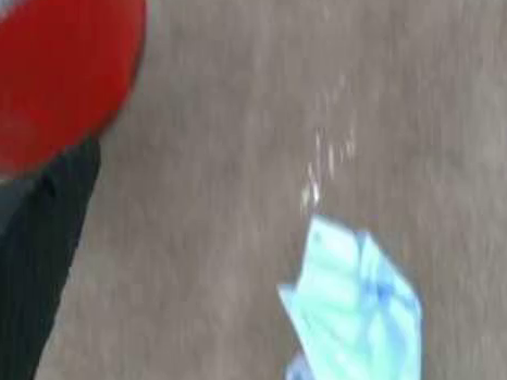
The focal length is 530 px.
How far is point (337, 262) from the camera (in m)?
0.362
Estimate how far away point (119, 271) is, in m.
0.427
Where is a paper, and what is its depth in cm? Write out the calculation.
Location: (355, 350)
Endpoints: (303, 357), (421, 320)
Size in pixels = √((421 − 303)² + (357 − 320)²) = 124 px
True size ≈ 7.5 cm
Distance from the camera = focal length × true size / size in pixels = 530 × 7.5 / 124 = 32.1 cm
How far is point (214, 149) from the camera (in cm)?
44.8
